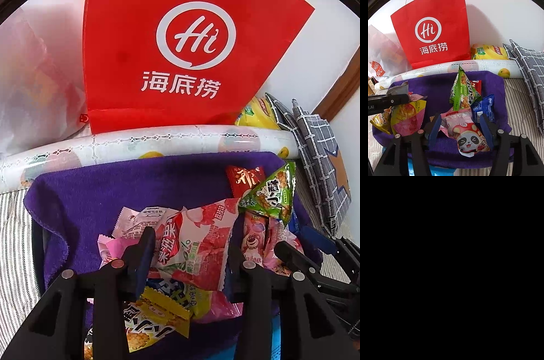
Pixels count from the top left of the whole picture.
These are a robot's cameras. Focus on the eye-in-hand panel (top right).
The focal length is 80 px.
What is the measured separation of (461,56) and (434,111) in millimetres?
174

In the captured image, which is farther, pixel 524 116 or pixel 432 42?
pixel 432 42

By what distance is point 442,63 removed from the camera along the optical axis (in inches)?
10.31

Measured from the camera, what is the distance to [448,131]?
113 millimetres

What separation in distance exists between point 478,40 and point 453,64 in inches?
7.42

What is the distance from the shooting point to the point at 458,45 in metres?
0.215

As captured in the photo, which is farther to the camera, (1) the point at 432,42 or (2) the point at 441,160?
(1) the point at 432,42

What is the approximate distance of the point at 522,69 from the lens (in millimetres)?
184

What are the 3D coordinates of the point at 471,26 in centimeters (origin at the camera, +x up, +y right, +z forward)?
(24.5, 5.5, 26.1)

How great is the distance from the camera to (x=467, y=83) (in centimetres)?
14.0

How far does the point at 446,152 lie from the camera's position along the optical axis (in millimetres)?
121

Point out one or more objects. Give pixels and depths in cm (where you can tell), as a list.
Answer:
- green triangular packet (463, 92): 13.3 cm
- white plastic bag (379, 54)
- red paper bag (433, 33): 19.3 cm
- purple towel (437, 86): 23.2 cm
- pink panda packet (466, 130): 10.6 cm
- fruit-print roll (475, 66): 21.2 cm

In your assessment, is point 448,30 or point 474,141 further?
point 448,30

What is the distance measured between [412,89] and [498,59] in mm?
296

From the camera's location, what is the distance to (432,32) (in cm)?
19.1

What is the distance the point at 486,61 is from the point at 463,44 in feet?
0.268

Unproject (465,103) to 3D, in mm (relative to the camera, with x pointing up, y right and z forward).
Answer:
(-24, 16, 131)

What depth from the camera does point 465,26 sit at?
6.70 inches
